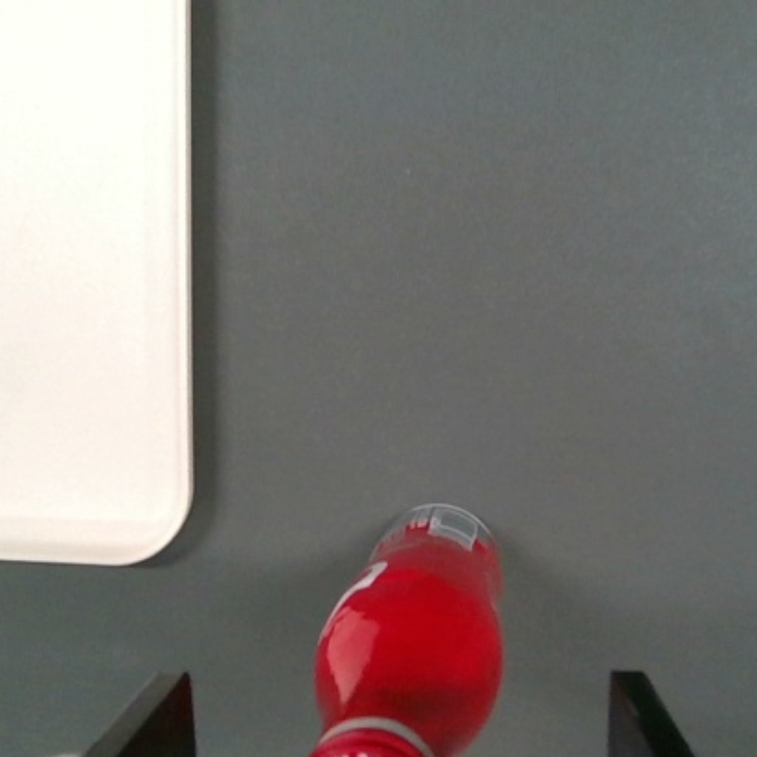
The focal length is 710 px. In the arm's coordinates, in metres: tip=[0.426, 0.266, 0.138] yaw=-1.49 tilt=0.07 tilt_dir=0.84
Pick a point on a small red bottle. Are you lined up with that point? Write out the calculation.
Small red bottle: at (397, 695)
Going straight down, the gripper lands at: (402, 655)
Error right in the picture ≈ -0.001 m
Error up in the picture ≈ -0.007 m
Picture right, in the arm's axes = (cos(yaw), sin(yaw)) = (cos(-1.49), sin(-1.49)) = (0.081, -0.997)
Picture up, in the arm's axes = (-sin(yaw), cos(yaw)) = (0.997, 0.081)
Move = error right * picture right + error up * picture up = -0.001 * (0.081, -0.997) + (-0.007) * (0.997, 0.081) = (-0.007, 0.000) m
New position = tip + move = (0.426, 0.266) + (-0.007, 0.000) = (0.419, 0.266) m
Length of the move = sqrt((-0.007)^2 + 0.000^2) = 0.007 m
Lined up (within 0.02 m)? 0.007 < 0.02, so yes
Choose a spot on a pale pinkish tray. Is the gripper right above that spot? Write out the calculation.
Pale pinkish tray: at (65, 276)
Going straight down, the gripper lands at: (402, 655)
Error right in the picture ≈ -0.152 m
Error up in the picture ≈ 0.116 m
Picture right, in the arm's axes = (cos(yaw), sin(yaw)) = (cos(-1.49), sin(-1.49)) = (0.081, -0.997)
Picture up, in the arm's axes = (-sin(yaw), cos(yaw)) = (0.997, 0.081)
Move = error right * picture right + error up * picture up = -0.152 * (0.081, -0.997) + 0.116 * (0.997, 0.081) = (0.103, 0.161) m
New position = tip + move = (0.426, 0.266) + (0.103, 0.161) = (0.529, 0.427) m
Length of the move = sqrt(0.103^2 + 0.161^2) = 0.191 m
Lined up (within 0.02 m)? 0.191 >= 0.02, so no
